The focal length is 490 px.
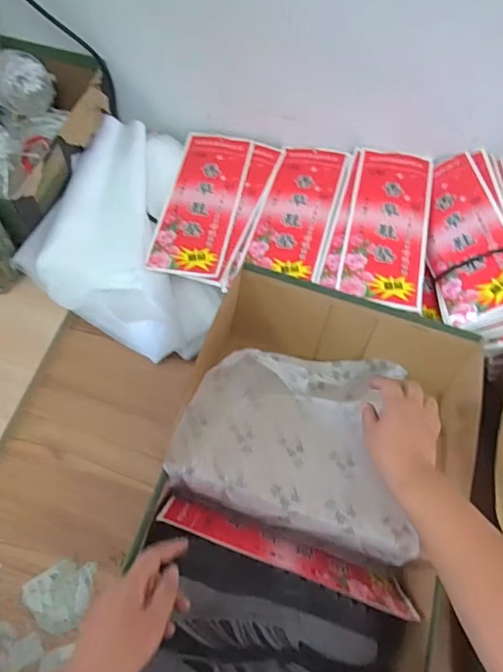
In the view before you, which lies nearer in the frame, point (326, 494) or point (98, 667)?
point (98, 667)

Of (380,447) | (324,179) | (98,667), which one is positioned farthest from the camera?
(324,179)

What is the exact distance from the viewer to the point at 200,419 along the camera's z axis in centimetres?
58.7

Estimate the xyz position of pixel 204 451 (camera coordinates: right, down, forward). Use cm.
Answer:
(-5.4, 13.4, 56.3)

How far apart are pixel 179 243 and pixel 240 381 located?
0.266 metres

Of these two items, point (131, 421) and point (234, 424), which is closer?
point (234, 424)

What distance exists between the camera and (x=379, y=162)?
0.804m

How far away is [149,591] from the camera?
1.406 feet

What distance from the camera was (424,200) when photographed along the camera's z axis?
76.8 cm

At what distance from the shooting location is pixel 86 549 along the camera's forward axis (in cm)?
62.0

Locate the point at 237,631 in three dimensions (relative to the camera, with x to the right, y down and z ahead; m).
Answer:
(-0.014, 0.313, 0.516)

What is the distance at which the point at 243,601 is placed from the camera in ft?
1.708

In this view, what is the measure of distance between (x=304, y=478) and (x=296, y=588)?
113mm

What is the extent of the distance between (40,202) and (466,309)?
652 mm

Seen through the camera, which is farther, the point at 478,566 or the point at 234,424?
the point at 234,424

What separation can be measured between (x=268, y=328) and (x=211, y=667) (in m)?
0.411

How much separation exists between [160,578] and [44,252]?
0.498 m

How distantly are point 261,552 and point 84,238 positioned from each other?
0.506 meters

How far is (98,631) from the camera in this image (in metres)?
0.398

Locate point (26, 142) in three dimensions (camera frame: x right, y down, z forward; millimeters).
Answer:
(-368, -315, 795)

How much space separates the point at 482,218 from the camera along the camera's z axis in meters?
0.702

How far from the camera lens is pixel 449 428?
0.646 m

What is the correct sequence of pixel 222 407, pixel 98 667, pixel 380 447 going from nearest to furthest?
pixel 98 667, pixel 380 447, pixel 222 407
